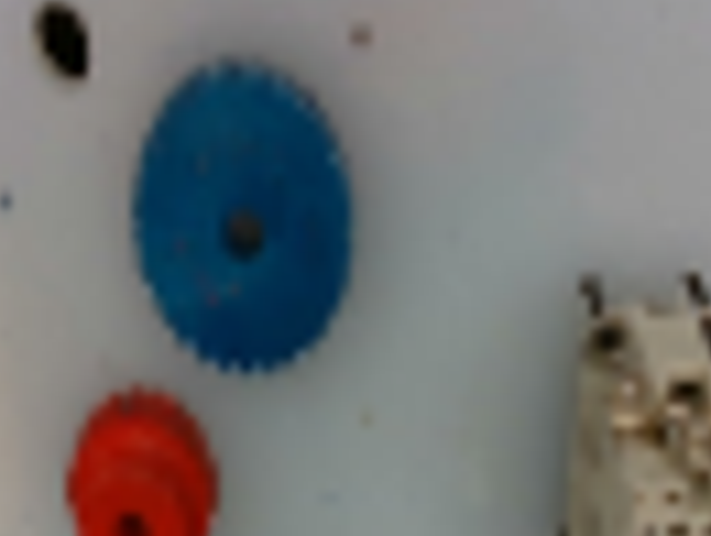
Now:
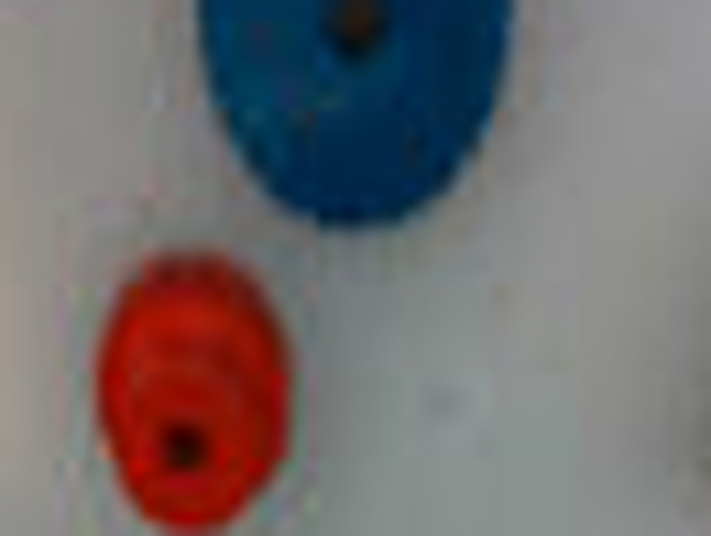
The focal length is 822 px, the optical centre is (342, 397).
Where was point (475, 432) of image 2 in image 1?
hidden
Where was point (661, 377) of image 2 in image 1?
out of view
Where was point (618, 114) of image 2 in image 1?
out of view
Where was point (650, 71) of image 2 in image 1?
out of view
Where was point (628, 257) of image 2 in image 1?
out of view
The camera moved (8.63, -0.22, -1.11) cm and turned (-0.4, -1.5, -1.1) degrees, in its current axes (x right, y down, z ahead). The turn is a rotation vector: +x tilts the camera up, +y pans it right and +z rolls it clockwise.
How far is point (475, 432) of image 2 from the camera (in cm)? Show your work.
Same point in image 1: hidden, so can't triangulate
Depth by eye ≈ 30.1 cm
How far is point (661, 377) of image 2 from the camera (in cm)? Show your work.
Same point in image 1: out of view, so can't triangulate
Depth by eye ≈ 28.7 cm
